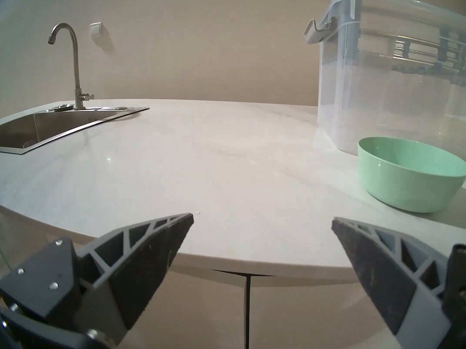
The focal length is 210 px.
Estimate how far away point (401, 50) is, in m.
0.266
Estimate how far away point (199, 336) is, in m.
0.137
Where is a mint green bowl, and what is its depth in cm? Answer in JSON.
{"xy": [413, 173], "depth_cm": 16.4}
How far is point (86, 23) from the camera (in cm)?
100.4
